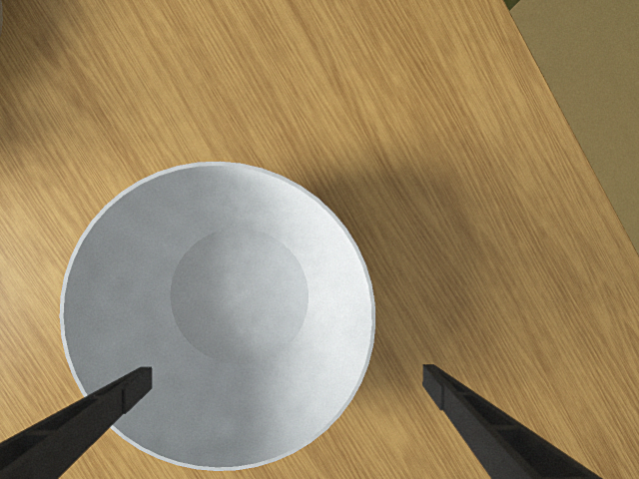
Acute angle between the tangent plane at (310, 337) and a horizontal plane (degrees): 36
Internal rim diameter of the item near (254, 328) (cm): 14.2
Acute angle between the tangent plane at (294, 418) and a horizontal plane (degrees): 68
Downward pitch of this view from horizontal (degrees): 86
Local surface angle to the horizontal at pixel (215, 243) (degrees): 0
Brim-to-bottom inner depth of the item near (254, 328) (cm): 4.9
